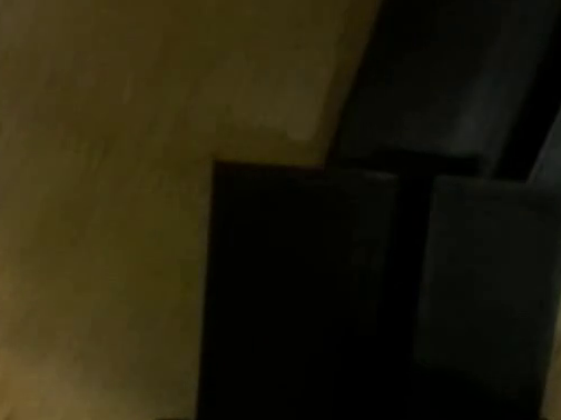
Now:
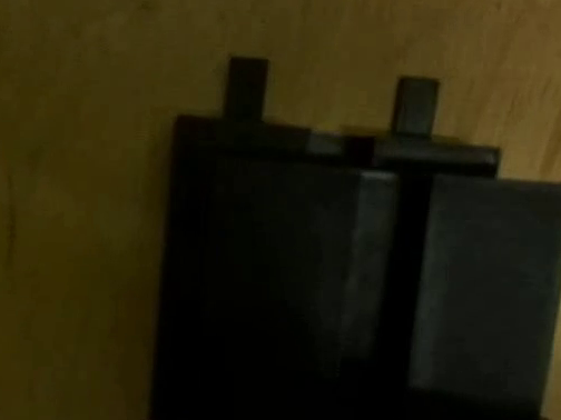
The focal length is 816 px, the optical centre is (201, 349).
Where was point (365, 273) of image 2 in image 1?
moved
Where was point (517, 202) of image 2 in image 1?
moved
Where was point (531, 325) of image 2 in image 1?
moved
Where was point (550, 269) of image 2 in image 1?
moved
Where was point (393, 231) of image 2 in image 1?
moved
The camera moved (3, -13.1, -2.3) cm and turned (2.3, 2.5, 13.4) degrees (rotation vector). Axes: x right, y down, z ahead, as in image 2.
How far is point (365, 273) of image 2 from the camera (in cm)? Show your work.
In image 1: it moved, so can't triangulate
Depth by eye ≈ 14.8 cm
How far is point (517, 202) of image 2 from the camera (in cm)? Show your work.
In image 1: it moved, so can't triangulate
Depth by eye ≈ 14.4 cm
